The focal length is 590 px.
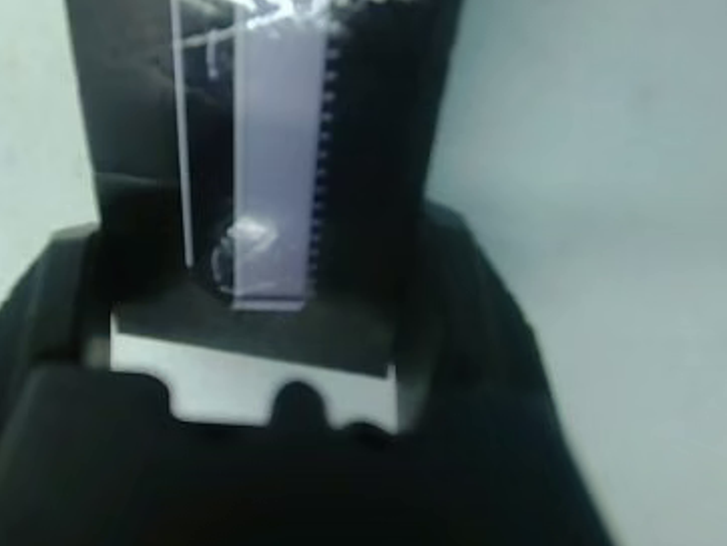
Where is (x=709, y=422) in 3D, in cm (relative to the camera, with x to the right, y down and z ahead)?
(8.7, 3.8, 17.1)

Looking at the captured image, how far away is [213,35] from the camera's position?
78 millimetres

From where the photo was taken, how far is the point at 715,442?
173 mm

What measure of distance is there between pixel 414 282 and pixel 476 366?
0.024 metres

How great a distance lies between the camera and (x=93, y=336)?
0.268 feet

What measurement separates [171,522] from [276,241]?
0.182ft

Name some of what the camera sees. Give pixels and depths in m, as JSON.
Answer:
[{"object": "lid", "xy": [268, 11], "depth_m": 0.077}]

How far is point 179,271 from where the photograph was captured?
0.317 ft

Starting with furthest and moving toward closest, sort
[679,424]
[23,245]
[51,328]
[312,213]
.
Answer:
1. [679,424]
2. [23,245]
3. [312,213]
4. [51,328]

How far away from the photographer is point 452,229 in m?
0.100

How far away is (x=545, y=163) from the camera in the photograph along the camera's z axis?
147 millimetres

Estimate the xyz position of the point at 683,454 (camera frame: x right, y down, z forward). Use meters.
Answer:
(0.082, 0.047, 0.173)

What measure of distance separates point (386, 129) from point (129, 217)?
4.3 cm

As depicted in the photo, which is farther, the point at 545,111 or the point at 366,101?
the point at 545,111

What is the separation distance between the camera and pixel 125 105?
0.082 m

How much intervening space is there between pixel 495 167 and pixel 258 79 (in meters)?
0.078

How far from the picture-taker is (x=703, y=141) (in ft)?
0.494

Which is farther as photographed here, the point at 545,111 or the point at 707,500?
the point at 707,500
